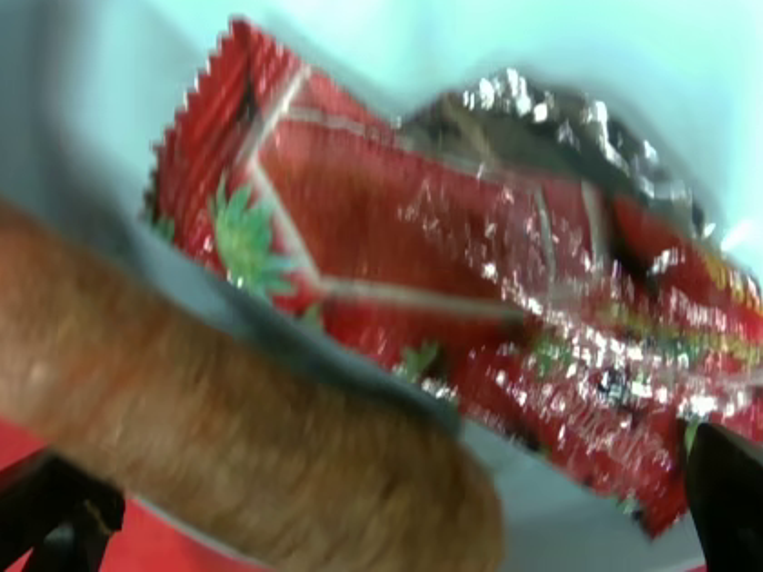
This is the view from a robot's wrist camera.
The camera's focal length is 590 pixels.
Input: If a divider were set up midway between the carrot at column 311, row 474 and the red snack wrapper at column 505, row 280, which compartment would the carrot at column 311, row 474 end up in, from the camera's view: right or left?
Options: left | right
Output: left
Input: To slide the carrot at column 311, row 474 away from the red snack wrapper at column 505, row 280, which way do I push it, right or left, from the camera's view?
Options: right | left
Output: left
